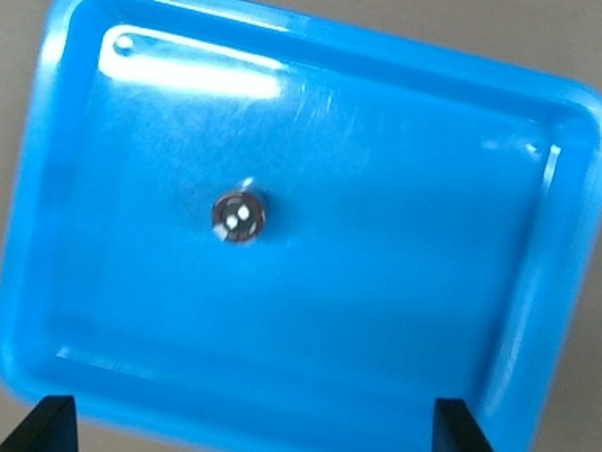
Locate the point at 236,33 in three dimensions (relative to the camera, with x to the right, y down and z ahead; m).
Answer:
(-0.037, -0.111, 0.346)

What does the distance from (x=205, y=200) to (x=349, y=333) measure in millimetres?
124

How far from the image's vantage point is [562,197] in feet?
1.18

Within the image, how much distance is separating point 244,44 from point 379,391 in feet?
0.77

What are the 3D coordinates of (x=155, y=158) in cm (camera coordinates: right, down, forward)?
(-9.0, -4.2, 37.3)

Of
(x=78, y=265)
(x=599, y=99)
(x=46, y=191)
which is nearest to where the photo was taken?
(x=599, y=99)

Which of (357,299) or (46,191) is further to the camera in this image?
(357,299)

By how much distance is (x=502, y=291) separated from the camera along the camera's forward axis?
0.38 metres

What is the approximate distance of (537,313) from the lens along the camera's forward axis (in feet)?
1.20

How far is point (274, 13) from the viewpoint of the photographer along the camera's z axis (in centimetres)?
33.1

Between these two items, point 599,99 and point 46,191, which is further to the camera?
point 46,191

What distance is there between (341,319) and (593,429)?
0.590 feet

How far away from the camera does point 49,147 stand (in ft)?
1.14

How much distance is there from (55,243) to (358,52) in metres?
0.22

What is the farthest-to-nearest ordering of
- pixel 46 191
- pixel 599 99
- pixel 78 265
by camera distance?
pixel 78 265, pixel 46 191, pixel 599 99

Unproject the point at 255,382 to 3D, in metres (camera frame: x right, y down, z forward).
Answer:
(-0.030, 0.101, 0.396)

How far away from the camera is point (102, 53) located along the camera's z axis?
1.190ft

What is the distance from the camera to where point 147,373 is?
0.40m

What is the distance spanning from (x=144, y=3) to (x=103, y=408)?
0.24 metres

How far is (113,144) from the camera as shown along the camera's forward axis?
37.2 cm

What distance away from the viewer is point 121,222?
38.0 centimetres

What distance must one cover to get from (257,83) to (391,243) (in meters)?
0.13

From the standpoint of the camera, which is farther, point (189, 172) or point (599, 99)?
point (189, 172)
